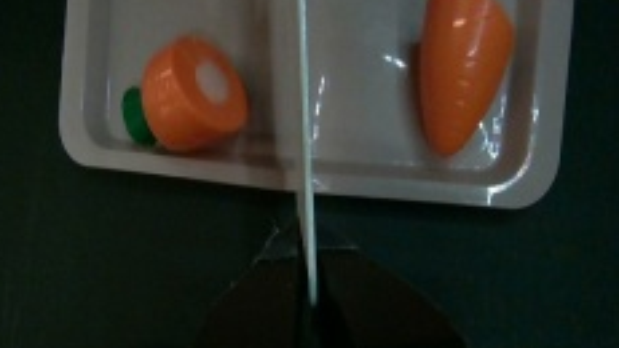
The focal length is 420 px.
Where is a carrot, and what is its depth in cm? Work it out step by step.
Position in the image: (464, 49)
Edges: (418, 64), (502, 77)
Size in pixels = sqrt((502 - 418)^2 + (77 - 64)^2) = 85 px
True size ≈ 3.3 cm
Depth = focal length * true size / size in pixels = 420 * 3.3 / 85 = 16.3 cm
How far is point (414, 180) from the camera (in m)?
0.173
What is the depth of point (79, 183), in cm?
21.0
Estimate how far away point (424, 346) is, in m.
0.075
